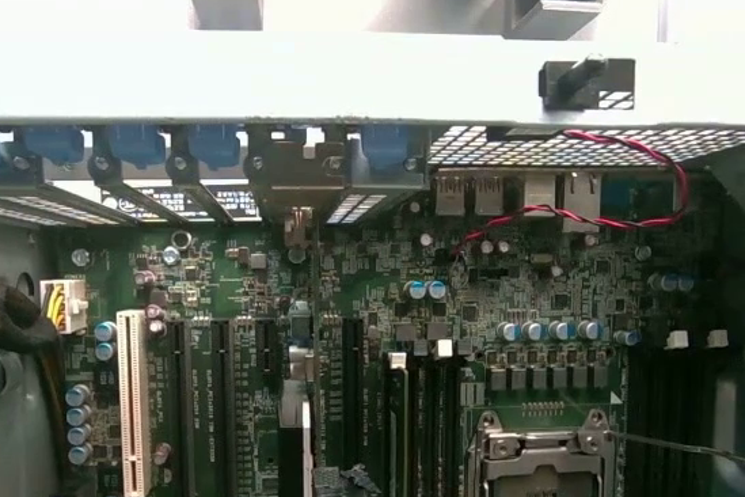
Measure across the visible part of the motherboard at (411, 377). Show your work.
Physical span ≈ 27.4 cm
Endpoints: (67, 368), (626, 383)
Span in the image = √((626 − 67)² + (383 − 368)²) = 559 px
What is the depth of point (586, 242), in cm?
25.3
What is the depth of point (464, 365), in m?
0.254
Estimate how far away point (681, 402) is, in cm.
26.8
